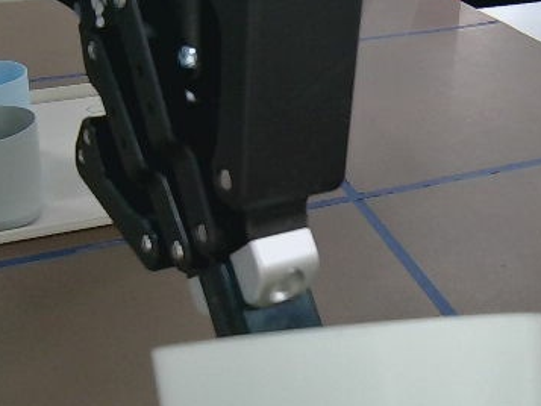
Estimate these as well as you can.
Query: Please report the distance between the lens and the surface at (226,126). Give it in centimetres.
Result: 16.6 centimetres
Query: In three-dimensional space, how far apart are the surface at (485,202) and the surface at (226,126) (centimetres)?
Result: 47.4 centimetres
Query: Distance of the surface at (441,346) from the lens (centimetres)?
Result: 12.3 centimetres
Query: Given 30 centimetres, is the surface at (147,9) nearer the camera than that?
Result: yes
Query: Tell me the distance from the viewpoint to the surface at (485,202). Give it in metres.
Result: 0.597 metres
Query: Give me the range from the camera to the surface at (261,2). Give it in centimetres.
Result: 15.3 centimetres
